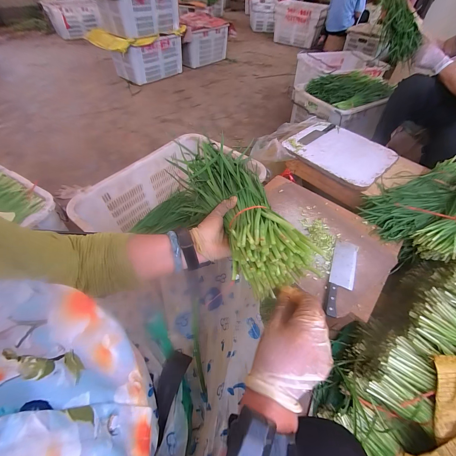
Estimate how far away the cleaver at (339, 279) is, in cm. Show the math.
Endpoints: (348, 242), (334, 317)
Physical size: about 22.9 cm
Apparent size = sqrt((348 - 334)^2 + (317 - 242)^2) = 76 px
Focal length: about 220 px
Distance = focal length * physical size / apparent size = 220 * 22.9 / 76 = 66.3 cm
